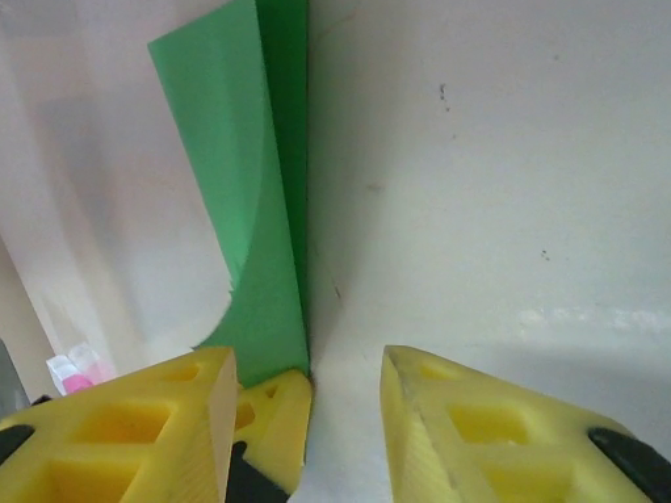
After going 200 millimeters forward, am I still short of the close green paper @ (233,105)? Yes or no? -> No
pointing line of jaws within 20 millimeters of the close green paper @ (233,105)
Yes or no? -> No
